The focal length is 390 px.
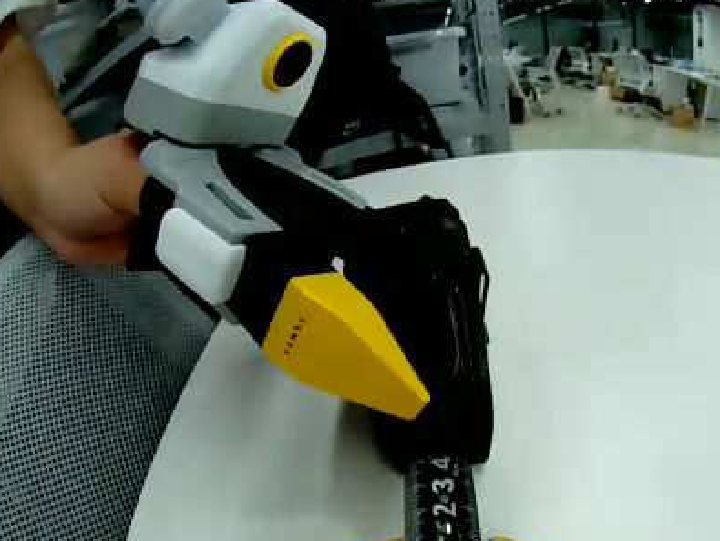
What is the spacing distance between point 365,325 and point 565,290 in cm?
14.9

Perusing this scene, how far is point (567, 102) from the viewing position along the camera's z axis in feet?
11.609

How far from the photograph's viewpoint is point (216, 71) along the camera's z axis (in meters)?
0.124

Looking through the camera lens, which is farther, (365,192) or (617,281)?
(365,192)

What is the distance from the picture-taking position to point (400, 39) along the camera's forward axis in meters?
0.934

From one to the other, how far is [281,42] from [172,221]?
3.28 inches

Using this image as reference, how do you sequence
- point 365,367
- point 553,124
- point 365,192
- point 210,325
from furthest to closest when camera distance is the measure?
point 553,124 > point 365,192 > point 210,325 > point 365,367

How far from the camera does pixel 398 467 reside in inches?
5.59

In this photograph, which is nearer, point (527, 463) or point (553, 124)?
point (527, 463)

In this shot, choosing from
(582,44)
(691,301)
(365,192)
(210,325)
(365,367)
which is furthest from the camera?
(582,44)

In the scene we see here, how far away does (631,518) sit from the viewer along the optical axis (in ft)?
0.300

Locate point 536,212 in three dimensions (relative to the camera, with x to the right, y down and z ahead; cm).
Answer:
(14.2, -5.3, 29.4)

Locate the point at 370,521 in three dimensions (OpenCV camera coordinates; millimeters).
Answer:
(0, 96, 127)

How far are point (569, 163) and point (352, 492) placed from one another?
401 millimetres

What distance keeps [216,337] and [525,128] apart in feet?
10.895

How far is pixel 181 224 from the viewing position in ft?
0.385

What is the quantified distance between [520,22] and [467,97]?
452.8 centimetres

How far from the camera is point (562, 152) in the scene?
41.5 cm

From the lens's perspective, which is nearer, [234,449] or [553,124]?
[234,449]

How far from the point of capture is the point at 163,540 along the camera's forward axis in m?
0.141

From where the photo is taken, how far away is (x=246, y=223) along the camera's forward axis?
4.95 inches

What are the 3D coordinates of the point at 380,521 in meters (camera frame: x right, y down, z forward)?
(0.004, 0.096, 0.126)

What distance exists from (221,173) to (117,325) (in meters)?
0.168
